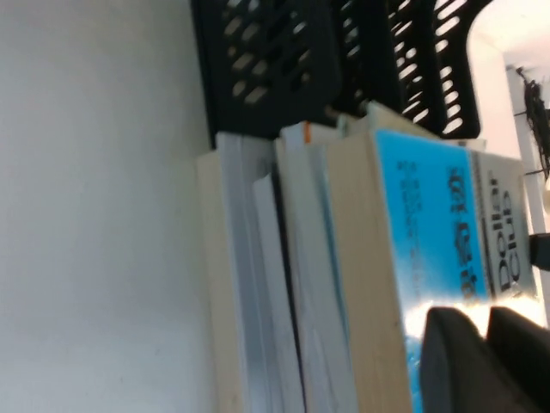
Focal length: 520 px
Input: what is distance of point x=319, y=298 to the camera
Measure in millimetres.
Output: 265 mm.
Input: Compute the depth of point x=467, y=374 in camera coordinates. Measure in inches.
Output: 3.3 in.
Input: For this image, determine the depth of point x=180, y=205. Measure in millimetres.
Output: 331 mm.
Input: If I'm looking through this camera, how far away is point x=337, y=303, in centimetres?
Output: 25.5 cm.
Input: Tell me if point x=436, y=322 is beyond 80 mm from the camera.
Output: Yes.
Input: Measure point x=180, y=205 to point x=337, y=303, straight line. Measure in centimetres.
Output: 12.8 cm.
